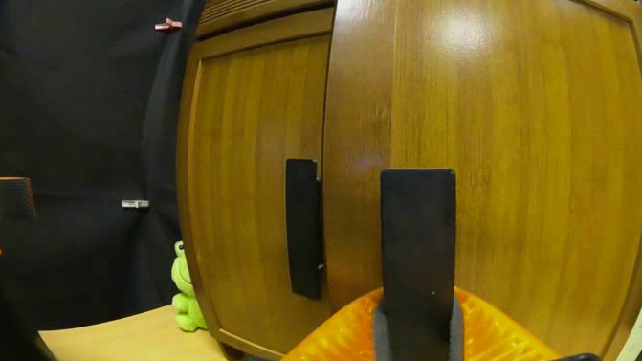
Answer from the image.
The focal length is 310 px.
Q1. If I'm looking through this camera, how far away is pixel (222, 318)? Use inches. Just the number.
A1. 16.7

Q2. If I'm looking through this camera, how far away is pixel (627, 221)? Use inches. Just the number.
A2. 5.4

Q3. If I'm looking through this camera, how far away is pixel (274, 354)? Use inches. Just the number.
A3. 15.0

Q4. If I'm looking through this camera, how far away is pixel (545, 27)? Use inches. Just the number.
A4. 5.0

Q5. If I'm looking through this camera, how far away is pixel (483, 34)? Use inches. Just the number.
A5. 5.3

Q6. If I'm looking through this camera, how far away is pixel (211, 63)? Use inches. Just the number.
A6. 14.4

